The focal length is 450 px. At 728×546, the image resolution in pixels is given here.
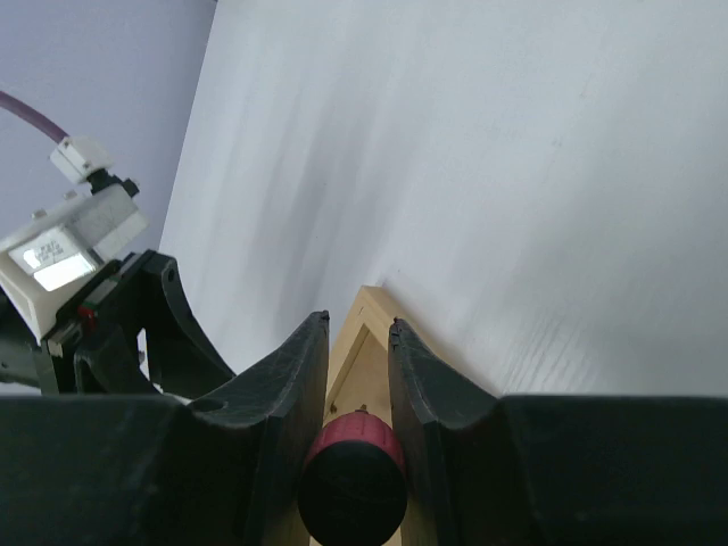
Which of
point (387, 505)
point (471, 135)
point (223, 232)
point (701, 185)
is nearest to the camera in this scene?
point (387, 505)

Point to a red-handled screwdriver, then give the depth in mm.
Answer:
(353, 472), 85 mm

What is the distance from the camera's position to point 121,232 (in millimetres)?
194

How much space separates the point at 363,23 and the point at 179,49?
0.508 metres

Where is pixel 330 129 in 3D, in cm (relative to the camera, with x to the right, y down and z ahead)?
(-2.6, -10.7, 33.1)

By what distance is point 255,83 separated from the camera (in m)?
0.473

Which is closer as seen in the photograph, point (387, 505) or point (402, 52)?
point (387, 505)

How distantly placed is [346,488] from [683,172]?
14.0 cm

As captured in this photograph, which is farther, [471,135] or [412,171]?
[412,171]

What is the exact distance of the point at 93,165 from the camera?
0.208 metres

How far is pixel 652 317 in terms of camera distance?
0.469 ft

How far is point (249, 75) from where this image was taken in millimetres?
489

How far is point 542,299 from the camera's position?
0.572ft

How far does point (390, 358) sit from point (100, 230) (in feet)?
0.453

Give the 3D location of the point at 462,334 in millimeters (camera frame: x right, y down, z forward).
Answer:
(44, 29, 205)

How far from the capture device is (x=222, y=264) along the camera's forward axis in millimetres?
482

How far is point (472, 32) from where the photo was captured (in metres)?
0.224

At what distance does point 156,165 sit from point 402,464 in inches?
30.40
